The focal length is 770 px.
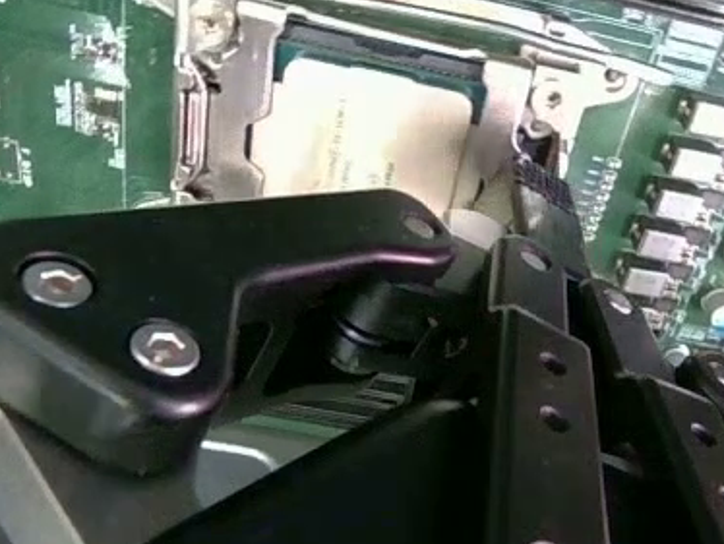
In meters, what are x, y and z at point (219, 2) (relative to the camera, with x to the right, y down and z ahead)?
(-0.027, -0.052, 0.151)

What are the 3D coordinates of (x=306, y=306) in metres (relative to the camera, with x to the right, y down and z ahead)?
(-0.007, 0.005, 0.108)

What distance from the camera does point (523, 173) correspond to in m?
0.156

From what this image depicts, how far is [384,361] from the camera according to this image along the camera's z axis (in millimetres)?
112

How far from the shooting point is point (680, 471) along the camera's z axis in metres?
0.082

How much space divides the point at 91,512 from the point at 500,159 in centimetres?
11.6

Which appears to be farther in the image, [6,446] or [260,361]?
[260,361]

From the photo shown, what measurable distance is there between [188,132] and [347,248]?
76 millimetres

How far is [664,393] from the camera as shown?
95mm

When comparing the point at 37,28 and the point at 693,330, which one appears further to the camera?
the point at 693,330

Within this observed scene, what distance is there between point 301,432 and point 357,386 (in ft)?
0.381

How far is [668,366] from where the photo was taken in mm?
111

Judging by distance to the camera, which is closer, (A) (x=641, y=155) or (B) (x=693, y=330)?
(A) (x=641, y=155)

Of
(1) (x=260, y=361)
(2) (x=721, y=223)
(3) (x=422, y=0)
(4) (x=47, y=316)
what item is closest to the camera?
(4) (x=47, y=316)

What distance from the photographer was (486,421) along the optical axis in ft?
0.266

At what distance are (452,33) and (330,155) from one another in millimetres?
36

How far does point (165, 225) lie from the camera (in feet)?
0.306

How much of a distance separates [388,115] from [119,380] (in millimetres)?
98

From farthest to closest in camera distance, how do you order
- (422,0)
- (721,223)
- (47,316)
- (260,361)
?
(721,223) > (422,0) > (260,361) > (47,316)

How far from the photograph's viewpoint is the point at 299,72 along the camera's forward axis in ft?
0.503

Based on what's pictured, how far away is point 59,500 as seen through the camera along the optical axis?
71mm

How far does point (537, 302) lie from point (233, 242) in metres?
0.043

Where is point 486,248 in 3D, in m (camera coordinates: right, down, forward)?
(0.021, -0.004, 0.130)
